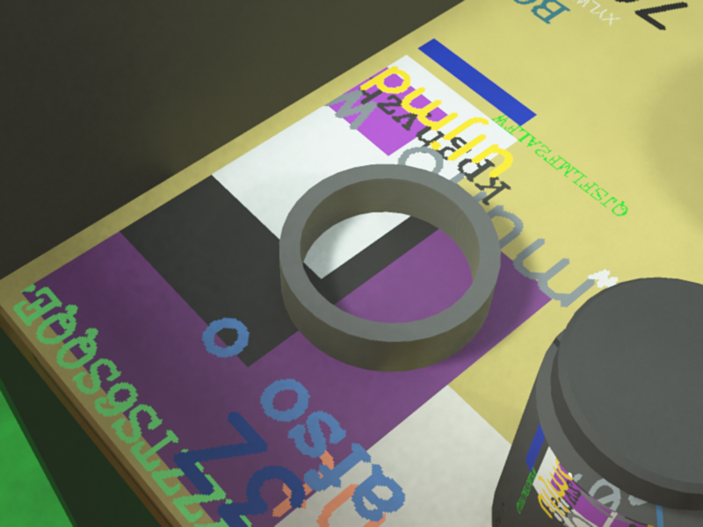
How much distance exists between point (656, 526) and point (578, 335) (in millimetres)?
56

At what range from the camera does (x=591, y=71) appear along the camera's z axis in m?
0.522

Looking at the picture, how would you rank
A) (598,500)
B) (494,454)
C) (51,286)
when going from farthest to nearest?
(51,286) > (494,454) > (598,500)

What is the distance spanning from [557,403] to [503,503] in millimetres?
78

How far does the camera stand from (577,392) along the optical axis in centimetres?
27.5

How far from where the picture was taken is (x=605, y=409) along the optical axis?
272 millimetres

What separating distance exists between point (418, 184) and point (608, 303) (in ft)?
0.537

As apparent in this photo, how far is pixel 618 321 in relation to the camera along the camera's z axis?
11.39 inches

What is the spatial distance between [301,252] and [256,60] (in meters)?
0.095

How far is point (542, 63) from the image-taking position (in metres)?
0.525

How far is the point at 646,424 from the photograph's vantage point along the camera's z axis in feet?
0.886

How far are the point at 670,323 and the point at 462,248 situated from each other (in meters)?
0.167

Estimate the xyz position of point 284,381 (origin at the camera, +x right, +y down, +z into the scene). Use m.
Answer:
(-0.028, 0.048, 0.410)

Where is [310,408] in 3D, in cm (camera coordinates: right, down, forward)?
(-1.6, 5.9, 40.3)

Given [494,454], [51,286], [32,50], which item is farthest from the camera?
[51,286]

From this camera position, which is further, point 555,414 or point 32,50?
point 32,50

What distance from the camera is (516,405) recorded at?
40.6cm

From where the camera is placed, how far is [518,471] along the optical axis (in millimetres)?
323

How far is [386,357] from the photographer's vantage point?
404 mm

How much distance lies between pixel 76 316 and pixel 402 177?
153 mm

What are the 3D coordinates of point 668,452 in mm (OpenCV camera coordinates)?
(84, 50, 266)

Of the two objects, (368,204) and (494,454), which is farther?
(368,204)

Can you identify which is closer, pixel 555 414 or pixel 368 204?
pixel 555 414
